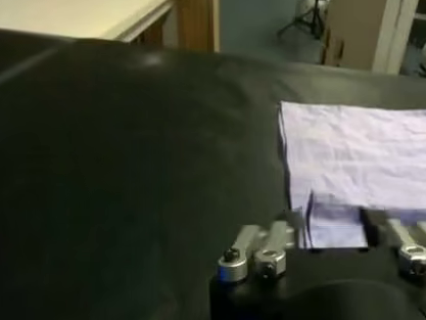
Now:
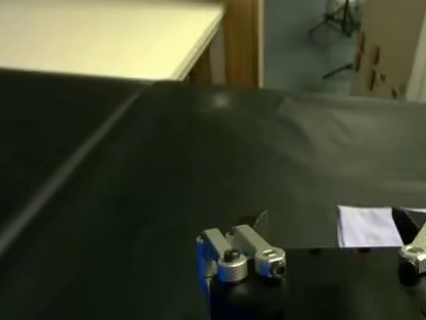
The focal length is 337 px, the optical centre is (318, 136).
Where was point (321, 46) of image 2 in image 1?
[289, 46]
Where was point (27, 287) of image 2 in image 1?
out of view
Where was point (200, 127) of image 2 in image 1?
[124, 81]
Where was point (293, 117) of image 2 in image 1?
[233, 77]
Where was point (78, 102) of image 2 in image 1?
out of view
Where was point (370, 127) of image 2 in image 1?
[316, 90]
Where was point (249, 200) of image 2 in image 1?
[167, 150]
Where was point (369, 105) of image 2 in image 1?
[318, 72]
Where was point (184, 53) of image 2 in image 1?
[123, 20]
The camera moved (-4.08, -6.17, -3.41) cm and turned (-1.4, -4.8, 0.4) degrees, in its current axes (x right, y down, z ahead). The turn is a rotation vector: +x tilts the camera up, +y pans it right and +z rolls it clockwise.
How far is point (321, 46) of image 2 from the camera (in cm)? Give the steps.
In image 1: (289, 46)
Lens distortion: small
Without the rotation = (289, 46) rotated by (1.4, 4.8, -0.4) degrees = (317, 38)
Shift in y = 38 − 46 = -8 px, too small to triangulate
Estimated depth ≈ 302.6 cm
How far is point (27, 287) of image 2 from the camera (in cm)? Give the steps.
In image 1: out of view, so can't triangulate
Estimated depth ≈ 26.0 cm
